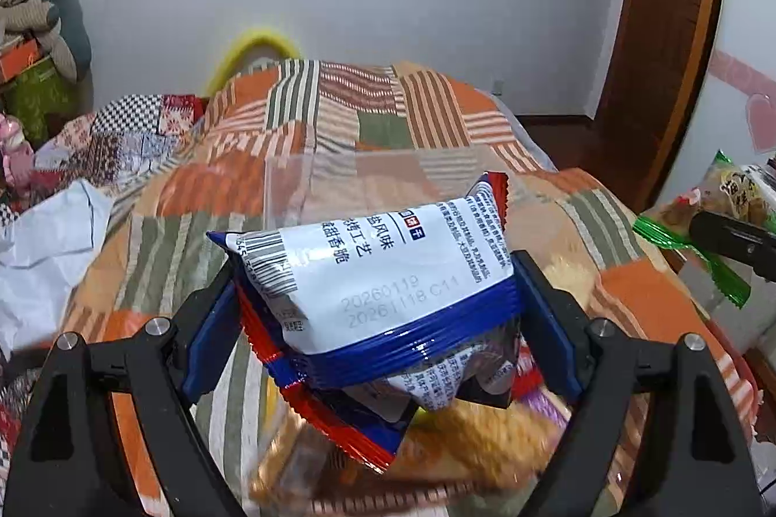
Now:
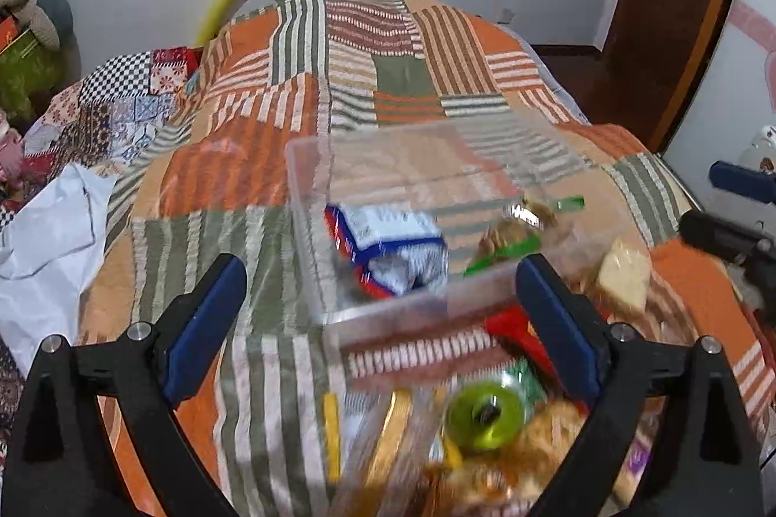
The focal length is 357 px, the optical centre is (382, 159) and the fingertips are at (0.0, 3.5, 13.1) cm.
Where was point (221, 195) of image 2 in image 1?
[211, 202]
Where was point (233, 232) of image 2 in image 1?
[216, 231]
